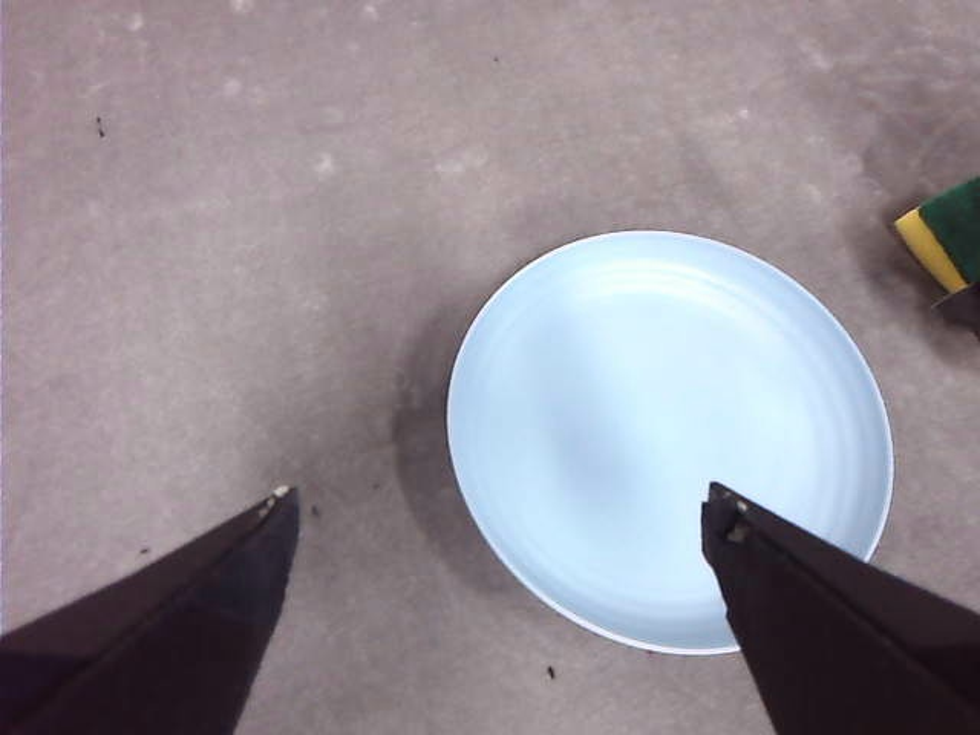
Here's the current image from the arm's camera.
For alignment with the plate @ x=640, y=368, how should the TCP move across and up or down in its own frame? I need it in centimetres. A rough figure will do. Right: 7 centimetres / down: 5 centimetres.
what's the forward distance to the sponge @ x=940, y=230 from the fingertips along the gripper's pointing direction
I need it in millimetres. 264 millimetres.
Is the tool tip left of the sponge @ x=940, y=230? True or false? True.
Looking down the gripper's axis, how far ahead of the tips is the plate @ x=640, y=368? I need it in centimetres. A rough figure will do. 22 centimetres.
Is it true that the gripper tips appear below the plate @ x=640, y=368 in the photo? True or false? True.
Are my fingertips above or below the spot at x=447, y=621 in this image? Above.
